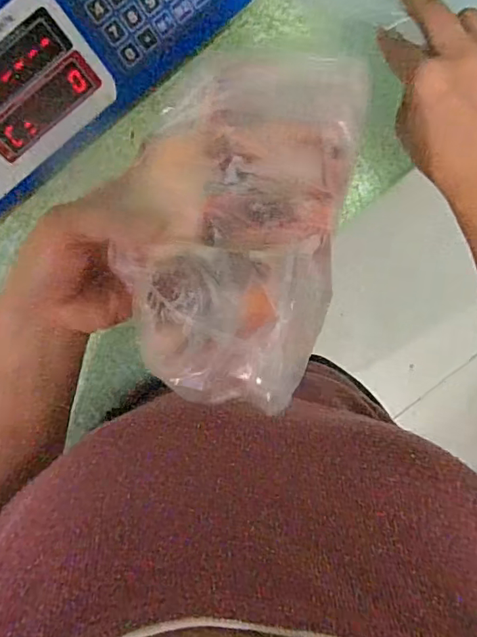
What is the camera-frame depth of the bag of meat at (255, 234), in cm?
23.3
